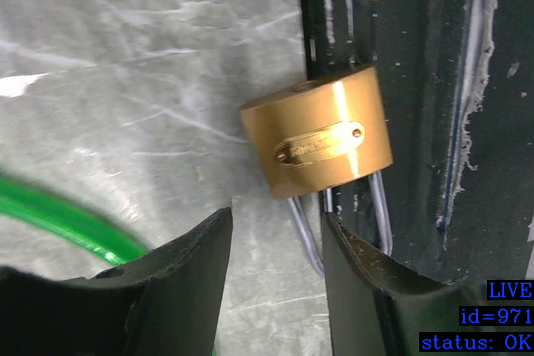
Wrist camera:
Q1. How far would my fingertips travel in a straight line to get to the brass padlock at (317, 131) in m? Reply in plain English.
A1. The brass padlock at (317, 131) is located 0.045 m from the end effector's fingertips.

